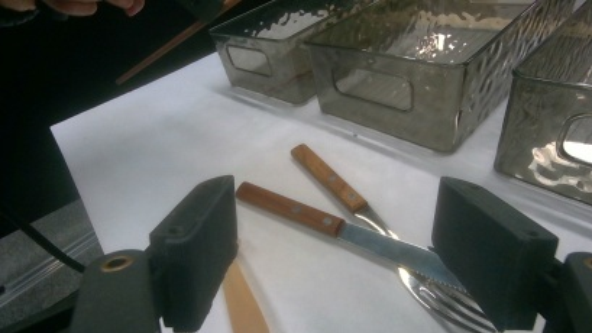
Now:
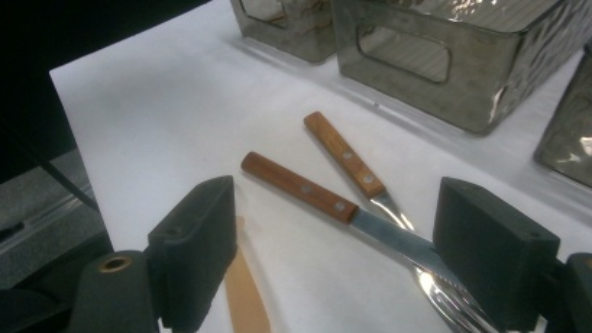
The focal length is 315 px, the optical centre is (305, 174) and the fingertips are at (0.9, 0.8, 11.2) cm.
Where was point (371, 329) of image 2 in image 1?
[363, 328]
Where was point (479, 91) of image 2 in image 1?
[441, 115]
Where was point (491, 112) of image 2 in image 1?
[454, 132]
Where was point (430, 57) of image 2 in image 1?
[397, 91]
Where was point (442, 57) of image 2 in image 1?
[406, 89]
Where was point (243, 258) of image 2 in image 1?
[241, 274]
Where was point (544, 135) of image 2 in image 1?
[499, 148]
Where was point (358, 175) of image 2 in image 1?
[342, 194]
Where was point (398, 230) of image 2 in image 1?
[382, 238]
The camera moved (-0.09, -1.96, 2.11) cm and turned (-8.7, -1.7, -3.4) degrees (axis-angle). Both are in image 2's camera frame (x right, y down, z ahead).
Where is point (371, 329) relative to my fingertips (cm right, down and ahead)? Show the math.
Match in image 1: (363, 328)
Lens distortion: small
With the camera's turn undone = (363, 328) rotated by (8.7, 1.7, 3.4) degrees = (362, 276)
Parallax in y = 276 - 329 = -53 px
Pixels from centre = 276 - 174 = 102 px
Depth = (focal length * move down - pixels from centre * move ahead) / parallax = (315 * (-1.96) - 102 * 2.11) / (-53) = (-617.4 - 215.22) / (-53) = -832.62 / (-53) = 15.7 cm
Right of the camera = (x - centre x) * depth / focal length = (371 - 305) * 15.7 / 315 = 3.3 cm
Down from the camera = (y - centre y) * depth / focal length = (329 - 174) * 15.7 / 315 = 7.7 cm
Offset = (right, down, depth) - fingertips = (3.3, 7.7, 15.7) - (0.9, 0.8, 11.2) = (2.4, 6.9, 4.5) cm
If I closed now, would that point be between the fingertips? no
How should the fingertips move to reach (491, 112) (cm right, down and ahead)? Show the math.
Match in image 1: (454, 132)
Lens distortion: small
With the camera's turn undone = (454, 132) rotated by (8.7, 1.7, 3.4) degrees = (474, 91)
Parallax in y = 91 - 112 = -21 px
Pixels from centre = 91 - 174 = -83 px
Depth = (focal length * move down - pixels from centre * move ahead) / parallax = (315 * (-1.96) - (-83) * 2.11) / (-21) = (-617.4 - (-175.13)) / (-21) = -442.27 / (-21) = 21.1 cm
Right of the camera = (x - centre x) * depth / focal length = (491 - 305) * 21.1 / 315 = 12.5 cm
Down from the camera = (y - centre y) * depth / focal length = (112 - 174) * 21.1 / 315 = -4.2 cm
Offset = (right, down, depth) - fingertips = (12.5, -4.2, 21.1) - (0.9, 0.8, 11.2) = (11.6, -5.0, 9.9) cm
If I closed now, would that point be between the fingertips? no
